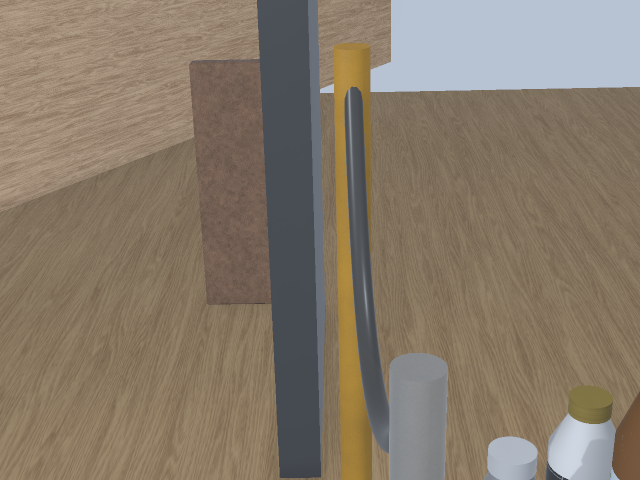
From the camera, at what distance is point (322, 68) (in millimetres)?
5033

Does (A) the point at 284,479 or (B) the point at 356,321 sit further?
(A) the point at 284,479

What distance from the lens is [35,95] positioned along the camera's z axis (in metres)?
3.459

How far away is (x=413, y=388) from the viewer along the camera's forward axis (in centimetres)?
26.0

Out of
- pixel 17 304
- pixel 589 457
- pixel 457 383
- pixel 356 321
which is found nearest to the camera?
pixel 356 321

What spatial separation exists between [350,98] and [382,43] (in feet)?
16.931

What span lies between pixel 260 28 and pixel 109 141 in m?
2.348

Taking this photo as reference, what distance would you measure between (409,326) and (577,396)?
186.8cm

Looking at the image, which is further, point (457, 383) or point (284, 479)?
point (457, 383)

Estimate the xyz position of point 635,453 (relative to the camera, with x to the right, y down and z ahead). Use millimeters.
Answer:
(198, 134, 600)

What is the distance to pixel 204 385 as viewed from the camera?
2282 millimetres

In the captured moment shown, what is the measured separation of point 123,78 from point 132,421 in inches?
79.14

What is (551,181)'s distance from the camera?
3.590m

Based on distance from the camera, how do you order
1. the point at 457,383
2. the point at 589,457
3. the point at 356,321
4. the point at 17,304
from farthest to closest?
the point at 17,304 > the point at 457,383 > the point at 589,457 > the point at 356,321

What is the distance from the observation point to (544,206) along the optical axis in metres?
3.346

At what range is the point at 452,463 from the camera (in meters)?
1.971

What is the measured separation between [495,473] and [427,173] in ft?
10.400

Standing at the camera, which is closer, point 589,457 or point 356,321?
point 356,321

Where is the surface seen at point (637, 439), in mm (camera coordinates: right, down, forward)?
(199, 125, 599)

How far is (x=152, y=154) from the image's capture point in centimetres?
403.2

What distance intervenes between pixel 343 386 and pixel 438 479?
0.916 ft

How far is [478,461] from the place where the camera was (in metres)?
1.975

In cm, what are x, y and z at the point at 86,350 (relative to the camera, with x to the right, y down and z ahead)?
(-60.1, 28.4, 245.6)
